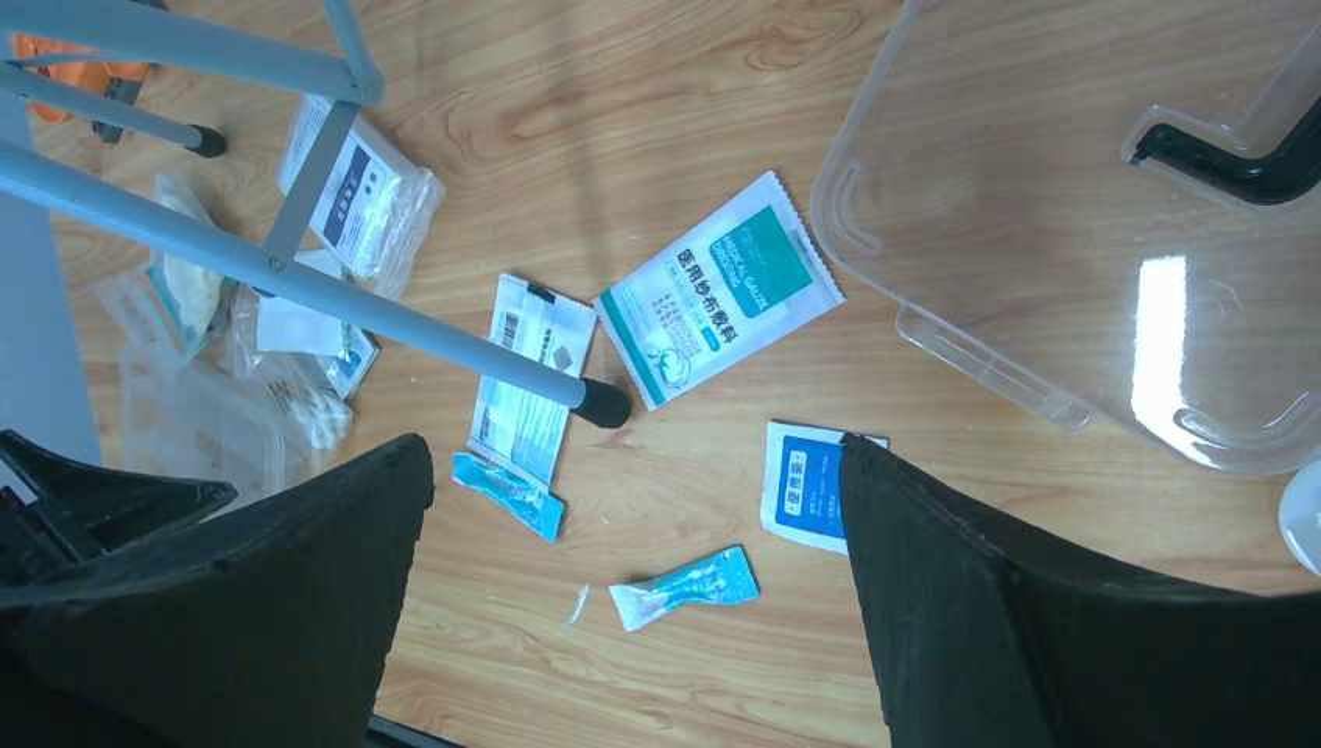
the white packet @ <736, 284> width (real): 5.8 centimeters
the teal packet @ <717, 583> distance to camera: 30.4 centimeters
